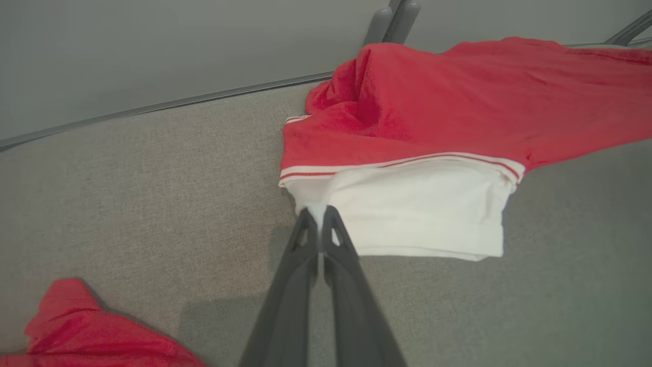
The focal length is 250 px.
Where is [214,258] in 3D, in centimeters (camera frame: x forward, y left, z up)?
(19.7, 8.8, -5.0)

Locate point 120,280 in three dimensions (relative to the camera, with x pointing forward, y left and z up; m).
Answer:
(0.181, 0.153, -0.064)

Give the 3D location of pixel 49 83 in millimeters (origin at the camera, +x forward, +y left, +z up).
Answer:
(357, 424, 171)

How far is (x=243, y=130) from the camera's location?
0.243m

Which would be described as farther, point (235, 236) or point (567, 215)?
point (567, 215)

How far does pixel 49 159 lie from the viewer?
204mm

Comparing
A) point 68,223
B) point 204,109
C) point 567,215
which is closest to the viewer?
point 68,223

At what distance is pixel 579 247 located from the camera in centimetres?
27.1

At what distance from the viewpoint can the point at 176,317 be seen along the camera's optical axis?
179mm

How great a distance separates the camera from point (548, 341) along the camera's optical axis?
0.214m

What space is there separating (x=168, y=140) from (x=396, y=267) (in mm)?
237

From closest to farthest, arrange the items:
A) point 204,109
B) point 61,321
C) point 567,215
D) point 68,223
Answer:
1. point 61,321
2. point 68,223
3. point 204,109
4. point 567,215

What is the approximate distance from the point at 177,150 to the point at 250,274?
0.130 meters

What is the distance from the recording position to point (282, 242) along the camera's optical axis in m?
0.211

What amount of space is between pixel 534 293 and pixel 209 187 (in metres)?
0.325

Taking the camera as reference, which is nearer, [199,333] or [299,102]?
[199,333]

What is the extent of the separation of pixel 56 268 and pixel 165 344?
0.336 ft

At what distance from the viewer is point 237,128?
0.796 ft

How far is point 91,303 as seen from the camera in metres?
0.171

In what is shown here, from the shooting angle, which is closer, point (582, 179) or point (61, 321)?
point (61, 321)

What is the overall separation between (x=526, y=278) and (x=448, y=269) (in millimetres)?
92

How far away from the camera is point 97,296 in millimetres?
174

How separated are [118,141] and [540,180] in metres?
0.449
